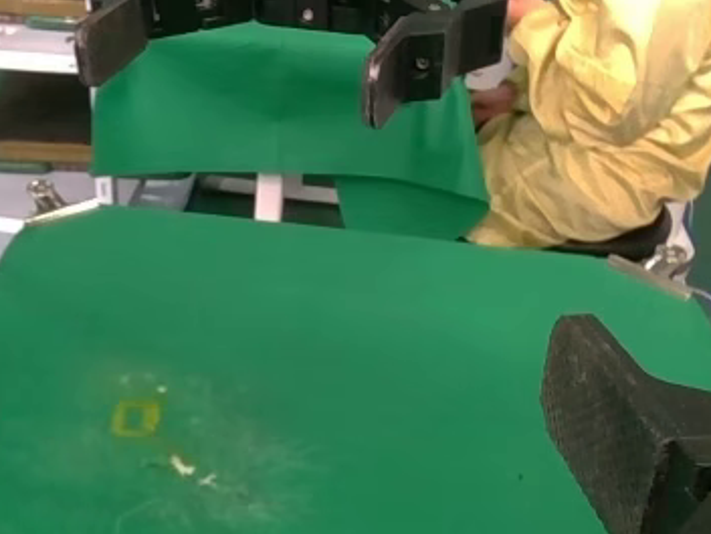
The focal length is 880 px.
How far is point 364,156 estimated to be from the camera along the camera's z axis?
1641 millimetres

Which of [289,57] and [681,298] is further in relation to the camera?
[289,57]

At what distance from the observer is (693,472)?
12.3 centimetres

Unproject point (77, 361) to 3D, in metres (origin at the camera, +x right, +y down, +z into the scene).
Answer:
(-0.209, 0.071, 0.636)

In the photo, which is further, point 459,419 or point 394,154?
point 394,154

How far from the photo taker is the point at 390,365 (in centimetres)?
69.5

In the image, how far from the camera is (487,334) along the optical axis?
2.457ft

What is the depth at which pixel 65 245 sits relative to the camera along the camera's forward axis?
76.7 cm

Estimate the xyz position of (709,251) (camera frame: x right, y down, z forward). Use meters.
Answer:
(1.159, -0.048, 3.174)

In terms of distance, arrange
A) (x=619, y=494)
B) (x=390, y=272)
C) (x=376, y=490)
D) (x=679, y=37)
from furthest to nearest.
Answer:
(x=679, y=37) → (x=390, y=272) → (x=376, y=490) → (x=619, y=494)

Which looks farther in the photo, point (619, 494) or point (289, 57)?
point (289, 57)

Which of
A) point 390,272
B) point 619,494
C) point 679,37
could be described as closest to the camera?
point 619,494

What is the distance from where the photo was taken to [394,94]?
0.31 metres

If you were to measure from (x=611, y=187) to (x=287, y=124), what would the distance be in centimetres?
56.1

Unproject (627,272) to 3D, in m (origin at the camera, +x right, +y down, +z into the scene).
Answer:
(0.245, 0.005, 0.867)

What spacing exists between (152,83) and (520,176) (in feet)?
2.18

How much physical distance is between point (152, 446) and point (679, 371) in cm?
42.3

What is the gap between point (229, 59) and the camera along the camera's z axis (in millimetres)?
1558

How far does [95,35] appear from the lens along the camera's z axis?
325 mm

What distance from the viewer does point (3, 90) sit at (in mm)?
2060

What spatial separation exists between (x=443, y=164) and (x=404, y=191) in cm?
10.9

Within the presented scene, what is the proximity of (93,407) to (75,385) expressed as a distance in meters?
0.03

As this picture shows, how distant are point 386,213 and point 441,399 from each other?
1.05 metres
